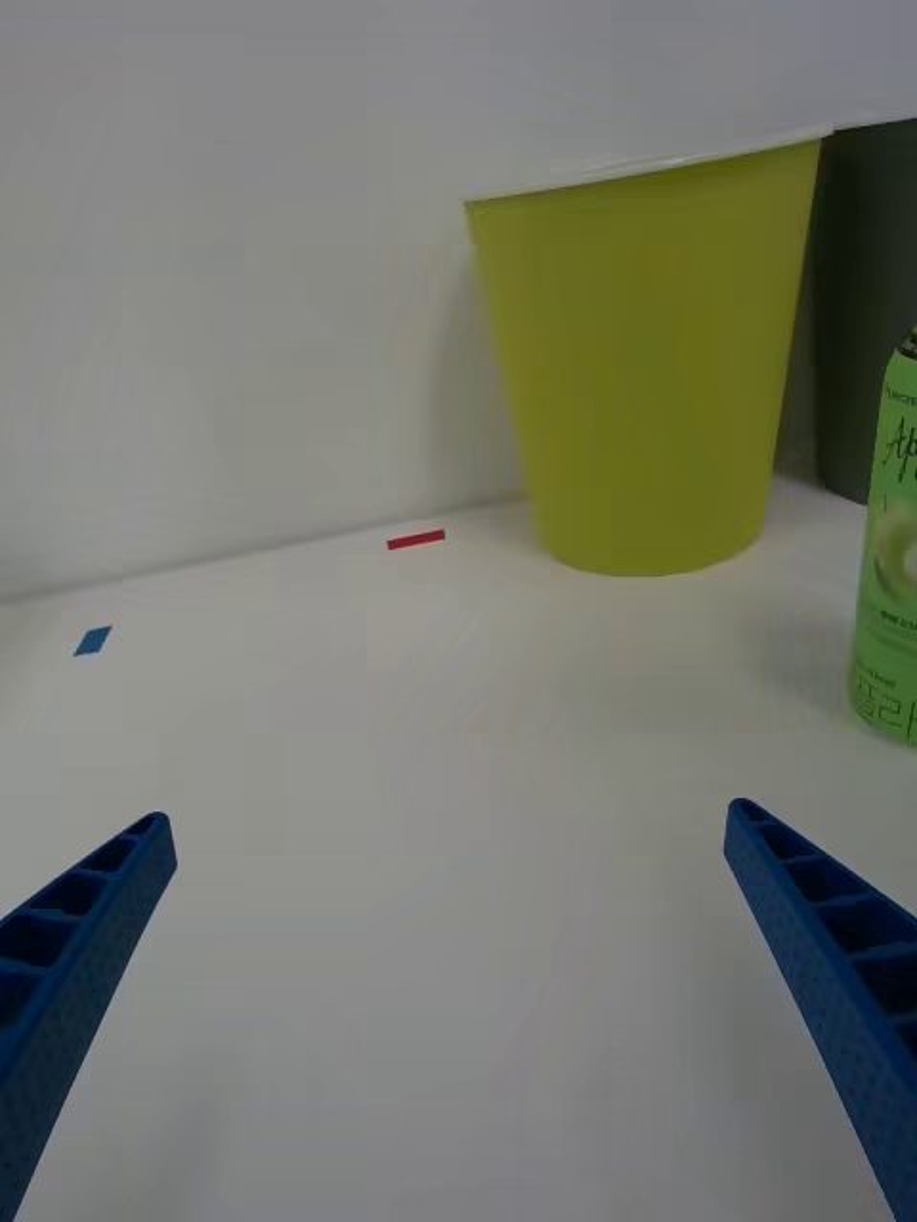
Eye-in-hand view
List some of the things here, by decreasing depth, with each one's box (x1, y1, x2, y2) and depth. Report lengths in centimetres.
- dark gray bin: [812, 120, 917, 504], 43.1 cm
- yellow-green trash bin: [466, 139, 820, 575], 39.3 cm

